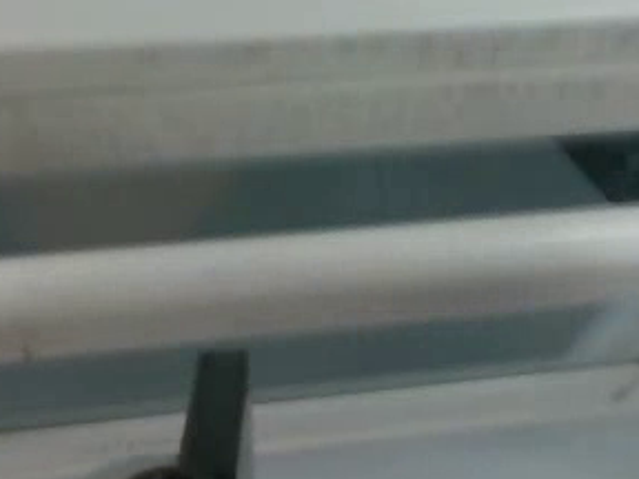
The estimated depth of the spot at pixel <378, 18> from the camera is 309 mm.
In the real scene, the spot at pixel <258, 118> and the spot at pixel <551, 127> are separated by 81 mm, point to point.
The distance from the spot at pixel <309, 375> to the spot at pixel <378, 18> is 215 mm.
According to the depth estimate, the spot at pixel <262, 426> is 522 mm from the camera.
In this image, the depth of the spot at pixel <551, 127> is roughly 352 mm.
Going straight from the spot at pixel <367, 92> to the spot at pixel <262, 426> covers 227 mm.
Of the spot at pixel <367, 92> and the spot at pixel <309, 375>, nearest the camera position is the spot at pixel <367, 92>.
